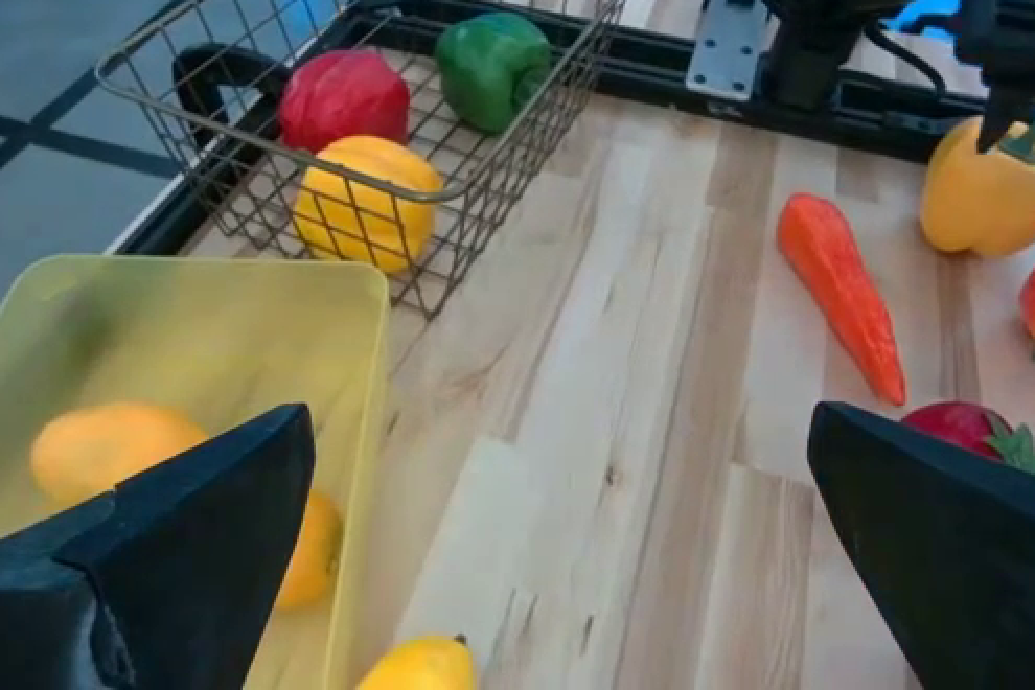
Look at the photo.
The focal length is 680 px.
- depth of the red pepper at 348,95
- 43.4 cm
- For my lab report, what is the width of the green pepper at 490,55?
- 7.7 cm
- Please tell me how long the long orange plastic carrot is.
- 12.5 cm
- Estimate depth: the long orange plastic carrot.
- 41.5 cm
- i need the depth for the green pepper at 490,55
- 46.6 cm
